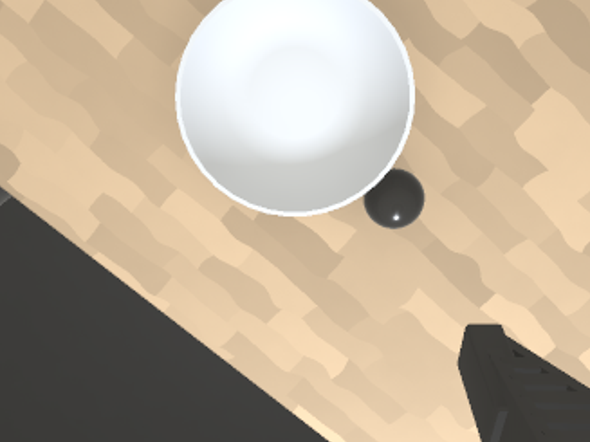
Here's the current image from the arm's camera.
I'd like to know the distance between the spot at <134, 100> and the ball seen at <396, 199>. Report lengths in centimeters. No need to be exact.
distance from the spot at <134, 100> to the ball seen at <396, 199> is roughly 18 centimeters

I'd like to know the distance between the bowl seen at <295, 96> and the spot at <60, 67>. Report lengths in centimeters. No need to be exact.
distance from the bowl seen at <295, 96> to the spot at <60, 67> is roughly 15 centimeters

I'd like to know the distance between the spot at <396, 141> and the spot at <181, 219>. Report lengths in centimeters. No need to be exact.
distance from the spot at <396, 141> to the spot at <181, 219> is roughly 16 centimeters

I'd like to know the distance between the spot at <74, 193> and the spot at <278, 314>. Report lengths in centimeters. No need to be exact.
distance from the spot at <74, 193> to the spot at <278, 314> is roughly 17 centimeters

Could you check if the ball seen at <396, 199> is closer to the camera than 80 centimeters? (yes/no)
yes

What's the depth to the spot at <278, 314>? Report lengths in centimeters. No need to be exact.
From the viewpoint of this photo, the spot at <278, 314> is 50 centimeters away.

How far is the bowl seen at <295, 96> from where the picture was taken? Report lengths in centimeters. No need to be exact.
Along the camera's viewing axis, the bowl seen at <295, 96> is 44 centimeters out.

